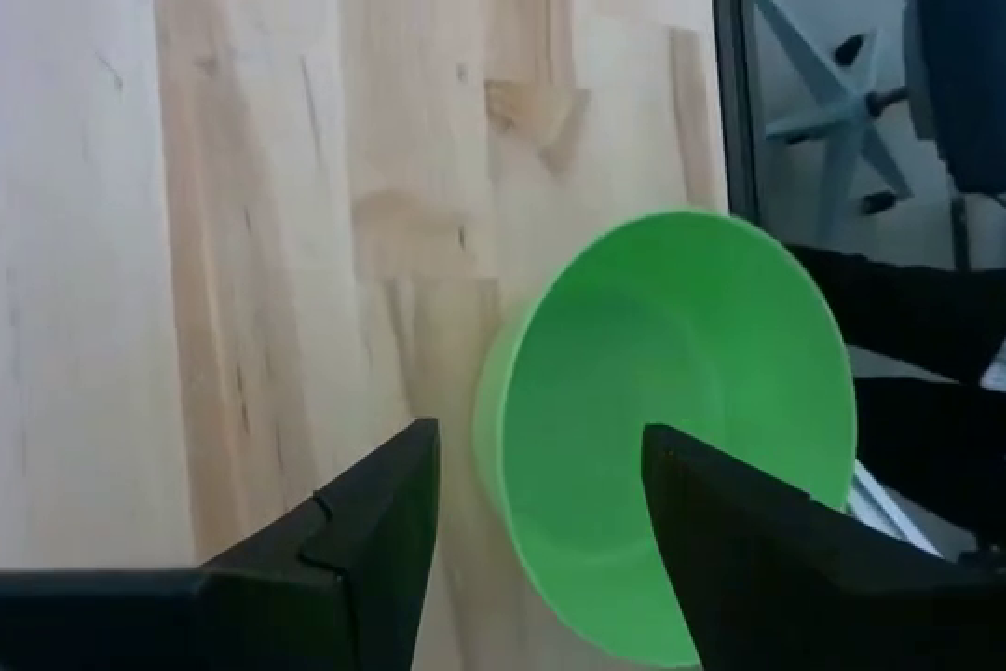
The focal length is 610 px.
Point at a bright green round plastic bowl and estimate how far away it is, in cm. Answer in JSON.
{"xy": [679, 332], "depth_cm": 21.3}
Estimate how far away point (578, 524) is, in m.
0.20
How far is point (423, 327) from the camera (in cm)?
18.9
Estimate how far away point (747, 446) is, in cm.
21.1
